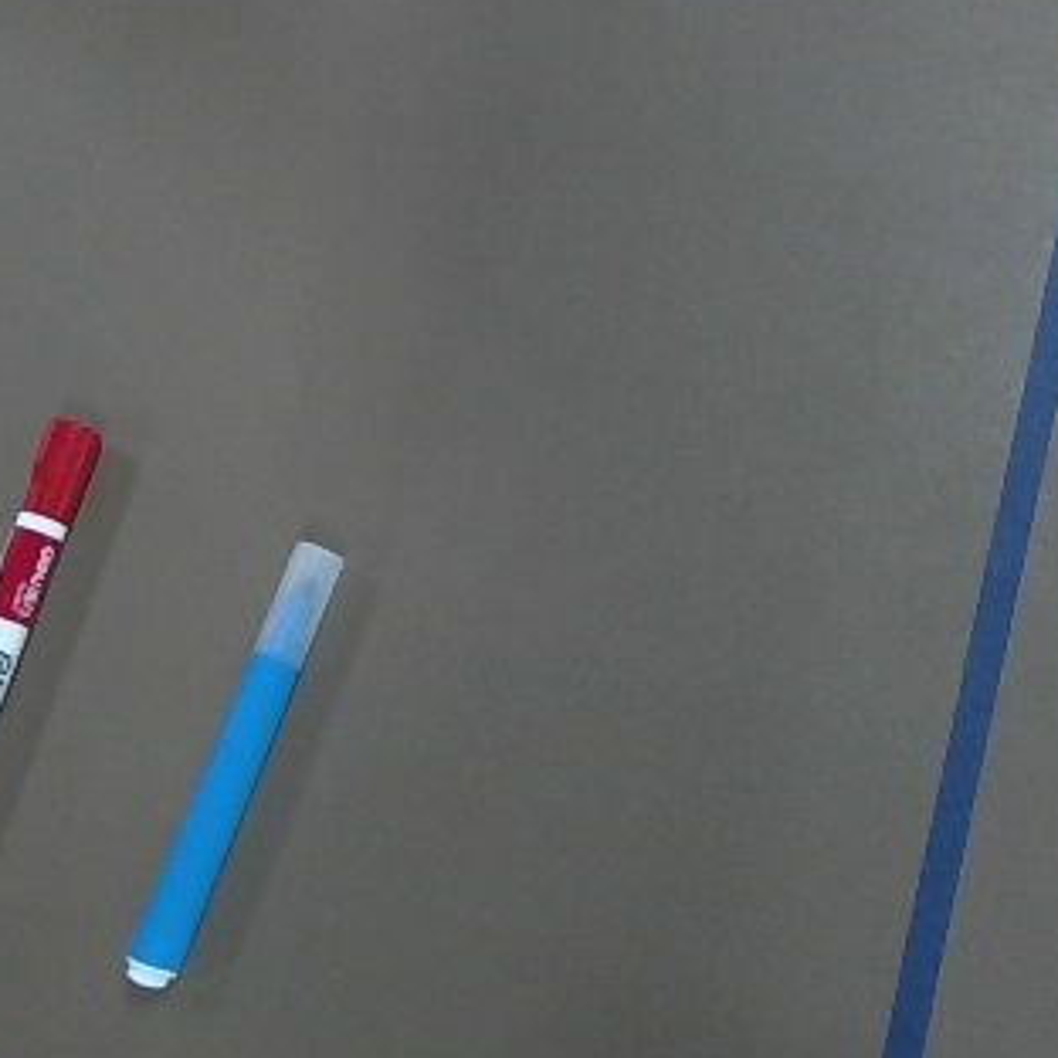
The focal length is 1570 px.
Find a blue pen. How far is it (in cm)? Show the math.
Position in the image: (161, 947)
Opposite edges: (144, 984), (323, 551)
Span in the image = √((323 − 144)² + (984 − 551)²) = 469 px
Physical span ≈ 13.2 cm
Distance = focal length × physical span / span in the image = 1570 × 13.2 / 469 = 44.2 cm
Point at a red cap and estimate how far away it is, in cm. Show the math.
Position in the image: (72, 449)
Opposite edges: (47, 518), (79, 422)
Span in the image = √((79 − 47)² + (518 − 422)²) = 101 px
Physical span ≈ 3.1 cm
Distance = focal length × physical span / span in the image = 1570 × 3.1 / 101 = 48.2 cm
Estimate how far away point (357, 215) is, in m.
0.49
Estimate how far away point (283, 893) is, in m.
0.45
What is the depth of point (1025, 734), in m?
0.43
